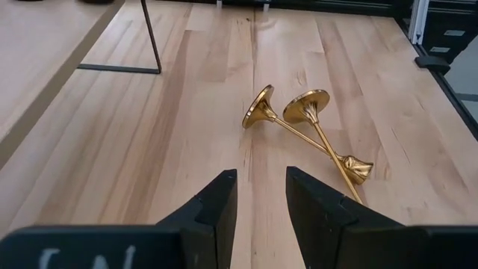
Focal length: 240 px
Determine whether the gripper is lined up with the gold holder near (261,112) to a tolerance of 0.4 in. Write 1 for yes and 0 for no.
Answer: 0
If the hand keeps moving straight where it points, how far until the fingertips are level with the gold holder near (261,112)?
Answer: 203 mm
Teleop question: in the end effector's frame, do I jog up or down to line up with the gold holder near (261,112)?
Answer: down
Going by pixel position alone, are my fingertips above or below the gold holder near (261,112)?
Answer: below
